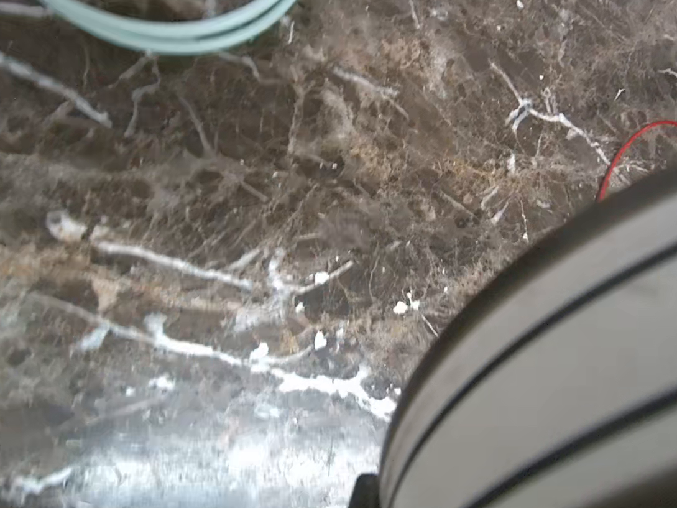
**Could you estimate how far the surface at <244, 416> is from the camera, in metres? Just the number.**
0.269

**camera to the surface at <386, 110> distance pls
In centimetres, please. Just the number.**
29.4

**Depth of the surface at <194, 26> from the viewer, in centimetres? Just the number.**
21.1

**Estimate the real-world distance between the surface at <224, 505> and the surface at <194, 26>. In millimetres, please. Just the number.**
252

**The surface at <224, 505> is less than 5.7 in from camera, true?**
no

